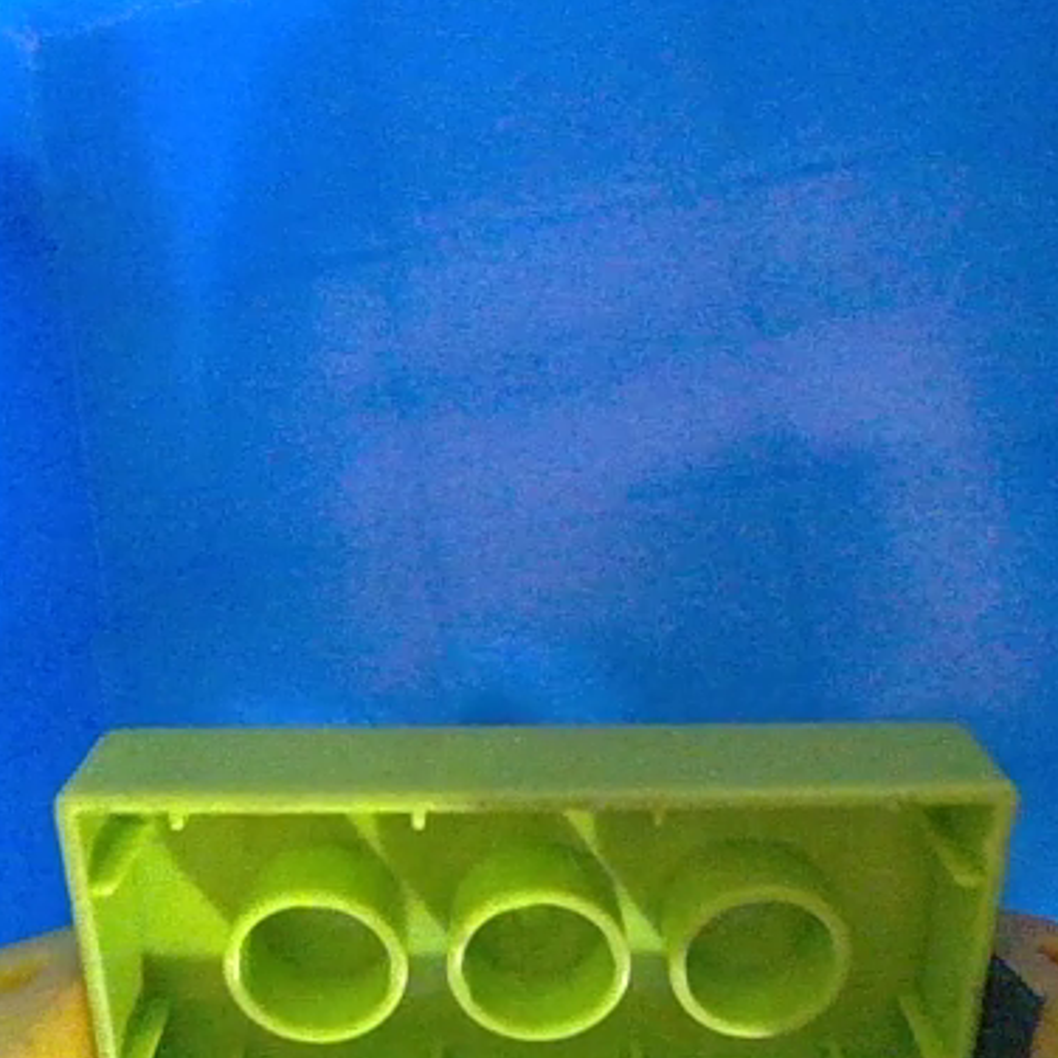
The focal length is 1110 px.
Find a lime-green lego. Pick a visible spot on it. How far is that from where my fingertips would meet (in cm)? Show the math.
Where the fingertips would meet: pixel (541, 975), depth ~ 9.3 cm
Lime-green lego: pixel (372, 941), depth ~ 8.3 cm
Forward = object depth - fingertip depth = 8.3 - 9.3 = -1.0 cm
Right of the fingertips ~ -1.3 cm
Down from the fingertips ~ -0.6 cm
Straight-line distance = sqrt(forward**2 + right**2 + down**2) = sqrt((-1.0)**2 + (-1.3)**2 + (-0.6)**2) = 1.7 cm
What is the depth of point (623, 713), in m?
0.126
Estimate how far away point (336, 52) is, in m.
0.132
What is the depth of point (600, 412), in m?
0.126
